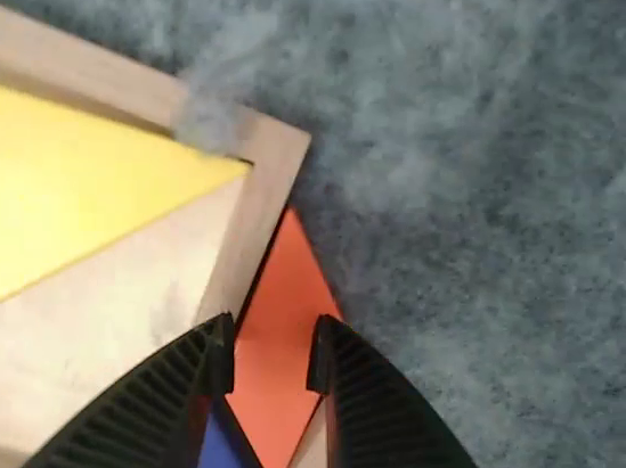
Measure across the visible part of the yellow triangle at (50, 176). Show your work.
True size ≈ 4.5 cm
Endpoints: (15, 292), (72, 109)
Size in the image = √((72 − 15)² + (292 − 109)²) = 192 px
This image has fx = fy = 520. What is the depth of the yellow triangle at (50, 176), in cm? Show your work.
Distance = focal length × true size ÷ size in the image = 520 × 4.5 ÷ 192 = 12.2 cm
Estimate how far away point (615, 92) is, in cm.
11.7
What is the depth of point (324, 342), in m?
0.113
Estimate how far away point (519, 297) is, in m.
0.132
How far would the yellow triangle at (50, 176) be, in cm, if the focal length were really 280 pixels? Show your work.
Distance = focal length × true size ÷ size in the image = 280 × 4.5 ÷ 192 = 6.6 cm
